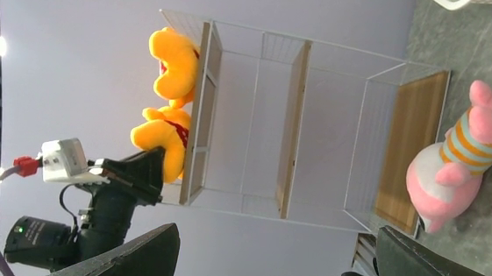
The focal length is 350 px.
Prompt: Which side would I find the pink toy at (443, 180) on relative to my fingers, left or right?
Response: right

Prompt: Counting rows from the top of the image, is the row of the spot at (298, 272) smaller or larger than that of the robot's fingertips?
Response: larger

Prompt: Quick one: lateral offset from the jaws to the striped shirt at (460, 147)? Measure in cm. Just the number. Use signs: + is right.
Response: 21.2

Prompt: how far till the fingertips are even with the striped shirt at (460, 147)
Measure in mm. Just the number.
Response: 223

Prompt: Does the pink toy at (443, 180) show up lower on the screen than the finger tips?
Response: no

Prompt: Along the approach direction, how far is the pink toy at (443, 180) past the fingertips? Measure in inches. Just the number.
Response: 8.0

